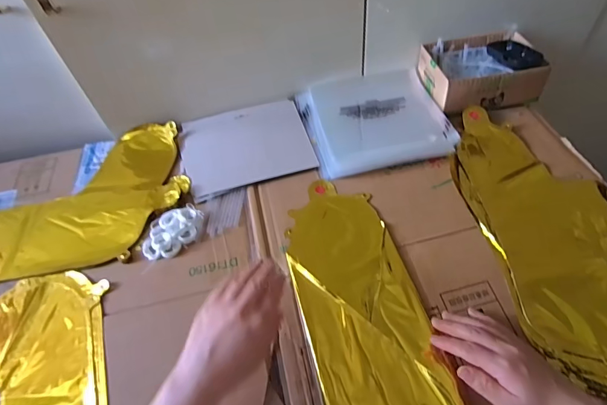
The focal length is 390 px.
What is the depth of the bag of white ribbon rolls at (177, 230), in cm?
54.2
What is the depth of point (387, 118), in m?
0.652
